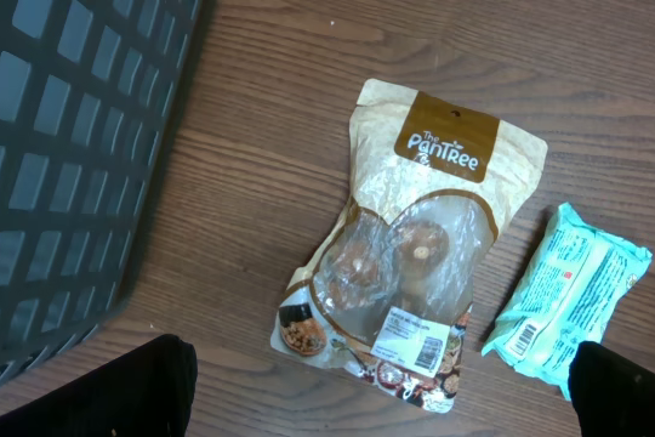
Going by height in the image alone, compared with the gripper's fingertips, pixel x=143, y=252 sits higher.
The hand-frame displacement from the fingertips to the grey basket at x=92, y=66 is 14.2 cm left, 5.5 cm up and 13.6 cm forward.
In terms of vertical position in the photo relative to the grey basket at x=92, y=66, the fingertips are further down.
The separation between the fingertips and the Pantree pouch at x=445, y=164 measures 20.9 cm.
